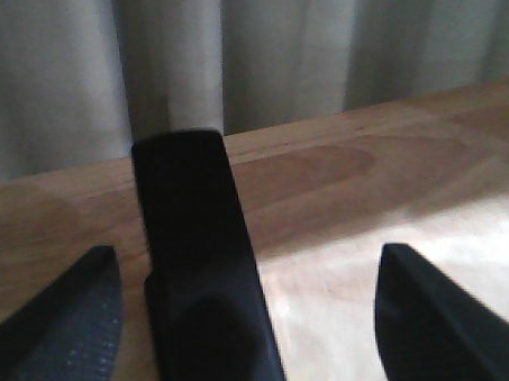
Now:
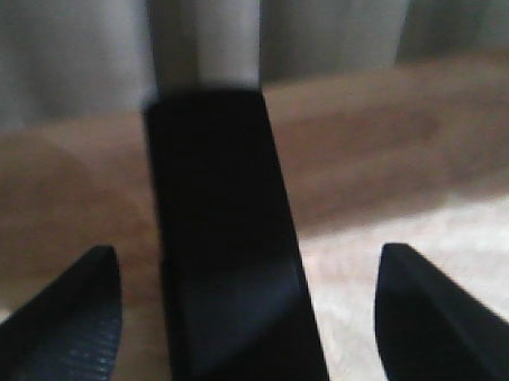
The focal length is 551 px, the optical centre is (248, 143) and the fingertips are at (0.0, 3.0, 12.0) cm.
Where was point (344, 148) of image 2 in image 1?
[294, 183]
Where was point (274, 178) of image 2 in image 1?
[234, 200]
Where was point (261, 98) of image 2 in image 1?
[220, 139]
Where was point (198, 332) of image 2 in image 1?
[179, 318]
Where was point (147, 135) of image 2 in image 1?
[132, 167]
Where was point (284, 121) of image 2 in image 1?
[242, 162]
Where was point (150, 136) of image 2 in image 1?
[134, 167]
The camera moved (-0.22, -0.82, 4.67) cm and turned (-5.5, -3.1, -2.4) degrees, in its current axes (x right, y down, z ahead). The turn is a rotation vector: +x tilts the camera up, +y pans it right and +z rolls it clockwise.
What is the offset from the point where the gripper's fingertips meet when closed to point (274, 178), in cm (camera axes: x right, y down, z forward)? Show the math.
Match in image 1: (234, 200)
Lens distortion: small
Corrected for the turn = (234, 200) rotated by (5.5, 3.1, 2.4) degrees = (263, 147)
Disparity in y = 147 - 178 = -31 px
Pixels from centre = 147 - 143 = 4 px
Depth = (focal length · move down - pixels from centre · move ahead) / disparity = (551 · (-0.82) - 4 · 4.67) / (-31) = (-451.82 - 18.68) / (-31) = -470.5 / (-31) = 15.2 cm
Right of the camera = (x - centre x) · depth / focal length = (274 - 248) · 15.2 / 551 = 0.7 cm
Down from the camera = (y - centre y) · depth / focal length = (178 - 143) · 15.2 / 551 = 1.0 cm
Offset = (right, down, depth) - fingertips = (0.7, 1.0, 15.2) - (0.0, 3.0, 12.0) = (0.7, -2.0, 3.2) cm
Between the fingers? no
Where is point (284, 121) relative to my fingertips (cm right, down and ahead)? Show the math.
Match in image 1: (242, 162)
Lens distortion: small, but there's too little parallax to triangulate reliably
Depth ≈ 26.9 cm
Right of the camera = (x - centre x) · depth / focal length = (284 - 248) · 26.9 / 551 = 1.8 cm
Down from the camera = (y - centre y) · depth / focal length = (121 - 143) · 26.9 / 551 = -1.1 cm
Offset = (right, down, depth) - fingertips = (1.8, -1.1, 26.9) - (0.0, 3.0, 12.0) = (1.8, -4.1, 14.9) cm
Between the fingers? no
